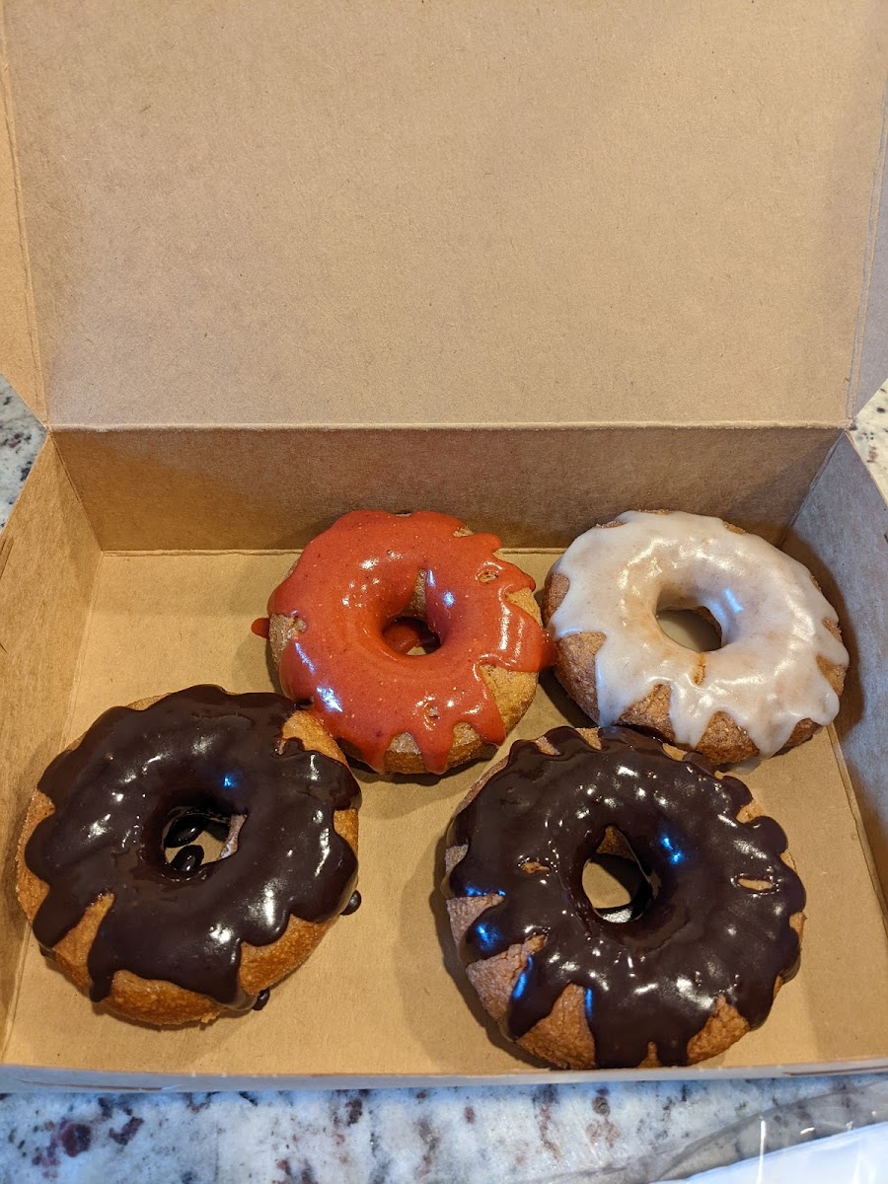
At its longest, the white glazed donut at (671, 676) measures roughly 9cm.
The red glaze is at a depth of 32cm.
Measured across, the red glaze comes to 8cm.
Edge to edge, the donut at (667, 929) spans 9cm.
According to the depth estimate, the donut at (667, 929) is 27cm from the camera.
